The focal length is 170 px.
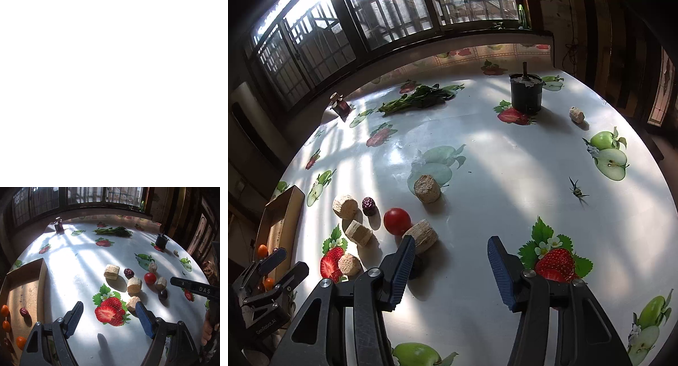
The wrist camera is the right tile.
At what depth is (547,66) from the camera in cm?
35.7

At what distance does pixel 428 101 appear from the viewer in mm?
334

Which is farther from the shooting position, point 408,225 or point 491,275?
point 408,225

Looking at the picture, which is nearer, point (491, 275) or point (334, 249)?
point (491, 275)

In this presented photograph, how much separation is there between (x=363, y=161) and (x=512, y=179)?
25.5 cm

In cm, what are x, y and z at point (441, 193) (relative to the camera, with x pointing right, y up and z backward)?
(-1.0, 0.1, -20.5)

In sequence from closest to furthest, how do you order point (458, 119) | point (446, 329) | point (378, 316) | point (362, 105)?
point (378, 316) → point (446, 329) → point (458, 119) → point (362, 105)

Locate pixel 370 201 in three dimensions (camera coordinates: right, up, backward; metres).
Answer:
(-0.102, -0.010, -0.205)

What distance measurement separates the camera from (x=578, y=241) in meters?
0.133

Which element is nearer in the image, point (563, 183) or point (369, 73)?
point (563, 183)

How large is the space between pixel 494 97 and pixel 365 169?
0.942 feet

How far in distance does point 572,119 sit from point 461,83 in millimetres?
293

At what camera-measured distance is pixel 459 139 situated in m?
0.253

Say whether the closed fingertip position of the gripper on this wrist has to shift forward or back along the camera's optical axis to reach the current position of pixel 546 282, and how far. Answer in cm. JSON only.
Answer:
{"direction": "back", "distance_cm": 6.3}

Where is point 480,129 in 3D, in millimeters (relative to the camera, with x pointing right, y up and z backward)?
(47, 102, -256)

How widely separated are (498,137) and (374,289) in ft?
0.780

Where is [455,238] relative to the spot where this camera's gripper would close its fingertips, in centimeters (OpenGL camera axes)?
(0.4, -0.8, -4.1)

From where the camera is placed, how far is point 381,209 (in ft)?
0.700

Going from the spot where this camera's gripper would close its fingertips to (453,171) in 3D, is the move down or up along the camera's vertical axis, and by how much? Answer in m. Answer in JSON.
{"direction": "up", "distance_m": 0.066}

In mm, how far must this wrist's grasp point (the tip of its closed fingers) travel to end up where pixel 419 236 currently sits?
39

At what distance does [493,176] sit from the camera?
0.201 meters

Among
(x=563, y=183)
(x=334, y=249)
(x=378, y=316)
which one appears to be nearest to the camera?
(x=378, y=316)

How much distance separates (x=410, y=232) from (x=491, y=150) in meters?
0.150

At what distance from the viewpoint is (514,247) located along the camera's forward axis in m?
0.150

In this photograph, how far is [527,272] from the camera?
0.075 metres

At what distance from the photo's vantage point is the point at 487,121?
0.868ft

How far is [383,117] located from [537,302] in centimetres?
44.1
